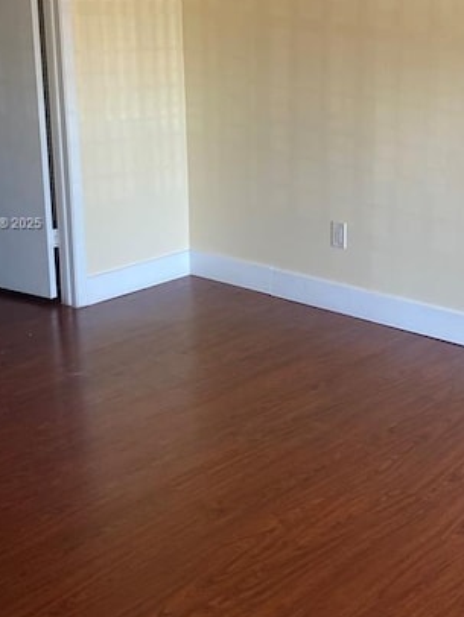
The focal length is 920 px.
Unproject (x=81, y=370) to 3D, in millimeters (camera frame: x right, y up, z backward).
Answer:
(-622, -250, -3987)

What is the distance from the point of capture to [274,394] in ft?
12.1

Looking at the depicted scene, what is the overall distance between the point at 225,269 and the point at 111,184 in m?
0.77

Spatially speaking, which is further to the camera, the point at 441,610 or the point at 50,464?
the point at 50,464

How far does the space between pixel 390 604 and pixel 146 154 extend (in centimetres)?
298

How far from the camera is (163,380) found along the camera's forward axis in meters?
3.85

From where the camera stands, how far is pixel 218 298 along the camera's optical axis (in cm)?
480

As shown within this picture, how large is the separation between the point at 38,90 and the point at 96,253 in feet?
2.80

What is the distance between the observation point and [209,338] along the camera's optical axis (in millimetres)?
4283

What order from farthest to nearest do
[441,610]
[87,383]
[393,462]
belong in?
[87,383], [393,462], [441,610]

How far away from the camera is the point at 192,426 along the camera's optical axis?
11.3 feet

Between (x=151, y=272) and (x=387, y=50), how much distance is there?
1.80m

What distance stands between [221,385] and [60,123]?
1.56 m

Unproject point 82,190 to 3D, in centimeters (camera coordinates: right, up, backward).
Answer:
(-73, 58, -459)

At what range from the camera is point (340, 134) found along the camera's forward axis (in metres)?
4.25

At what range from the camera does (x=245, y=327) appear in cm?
439

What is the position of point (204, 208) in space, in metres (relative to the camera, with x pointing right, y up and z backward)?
(-0.15, 0.54, -5.00)

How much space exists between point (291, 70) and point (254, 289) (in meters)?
1.17

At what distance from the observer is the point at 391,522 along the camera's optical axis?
279 centimetres

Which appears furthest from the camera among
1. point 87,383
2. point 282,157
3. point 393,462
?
point 282,157

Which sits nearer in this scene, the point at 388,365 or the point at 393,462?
the point at 393,462

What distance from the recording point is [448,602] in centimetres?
242
